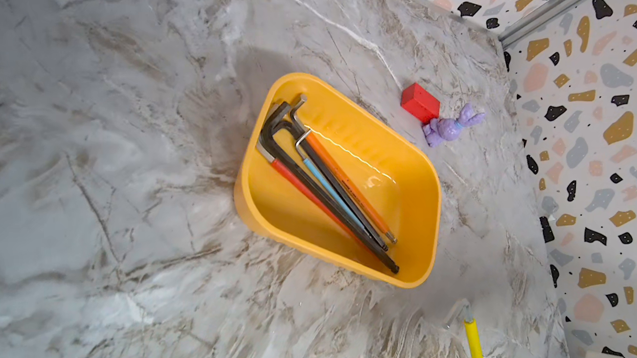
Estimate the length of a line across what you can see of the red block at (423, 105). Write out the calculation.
Actual span ≈ 6.5 cm
Edge pixels: (403, 90), (437, 117)
Span in the image = √((437 - 403)² + (117 - 90)²) = 43 px
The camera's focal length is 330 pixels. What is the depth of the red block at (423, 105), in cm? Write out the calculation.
Depth = focal length · actual span / span in the image = 330 · 6.5 / 43 = 49.9 cm
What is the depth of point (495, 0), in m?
0.67
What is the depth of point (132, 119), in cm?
29.3
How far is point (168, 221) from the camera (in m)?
0.29
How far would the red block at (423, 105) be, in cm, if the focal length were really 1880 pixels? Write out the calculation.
Depth = focal length · actual span / span in the image = 1880 · 6.5 / 43 = 284.2 cm
